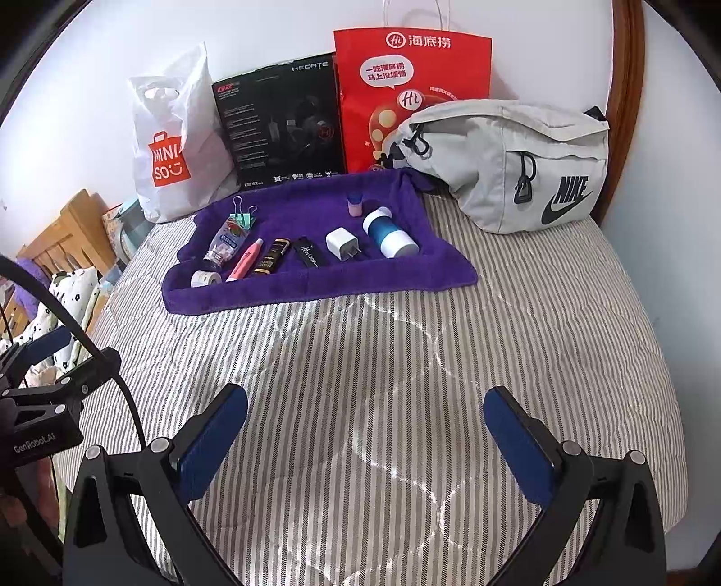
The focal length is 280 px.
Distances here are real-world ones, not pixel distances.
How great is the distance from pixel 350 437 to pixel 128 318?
0.378 meters

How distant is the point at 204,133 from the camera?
340mm

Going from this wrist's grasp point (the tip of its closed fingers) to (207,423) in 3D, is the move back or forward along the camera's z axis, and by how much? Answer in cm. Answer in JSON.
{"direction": "back", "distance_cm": 5.2}

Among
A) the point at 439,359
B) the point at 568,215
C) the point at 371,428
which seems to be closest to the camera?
the point at 371,428

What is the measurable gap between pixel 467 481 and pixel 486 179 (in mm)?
320

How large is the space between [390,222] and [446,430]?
231 mm

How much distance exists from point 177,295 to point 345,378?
226 millimetres

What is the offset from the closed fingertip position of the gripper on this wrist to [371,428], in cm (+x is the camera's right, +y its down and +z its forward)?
(0.3, 6.4, 8.4)

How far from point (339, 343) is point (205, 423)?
7.50 inches

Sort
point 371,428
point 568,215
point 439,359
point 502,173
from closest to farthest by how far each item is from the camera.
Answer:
point 371,428 < point 439,359 < point 502,173 < point 568,215

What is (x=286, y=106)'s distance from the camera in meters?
0.342

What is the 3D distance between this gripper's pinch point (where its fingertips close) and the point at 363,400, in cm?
11.0

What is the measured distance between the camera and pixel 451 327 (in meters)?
0.266

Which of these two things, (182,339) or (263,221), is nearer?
(182,339)

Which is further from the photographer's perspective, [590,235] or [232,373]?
[590,235]

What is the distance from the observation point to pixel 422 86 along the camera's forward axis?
294 millimetres

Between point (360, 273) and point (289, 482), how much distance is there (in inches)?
8.17

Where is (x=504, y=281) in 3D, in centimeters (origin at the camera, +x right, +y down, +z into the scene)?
(16.2, -3.1, 29.8)

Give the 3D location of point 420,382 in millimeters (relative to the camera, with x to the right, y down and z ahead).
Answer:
(48, 66, 235)

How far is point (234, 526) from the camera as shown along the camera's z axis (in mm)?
160

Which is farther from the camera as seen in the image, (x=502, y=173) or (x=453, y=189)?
(x=453, y=189)

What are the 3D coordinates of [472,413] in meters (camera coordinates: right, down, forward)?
(0.091, 0.091, 0.213)

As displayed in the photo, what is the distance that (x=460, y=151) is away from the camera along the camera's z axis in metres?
0.297

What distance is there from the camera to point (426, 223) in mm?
314

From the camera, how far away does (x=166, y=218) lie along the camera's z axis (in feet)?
1.434

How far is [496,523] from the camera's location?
152 mm

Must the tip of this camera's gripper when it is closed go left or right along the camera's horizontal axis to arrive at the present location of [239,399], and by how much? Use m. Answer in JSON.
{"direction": "left", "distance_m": 0.053}
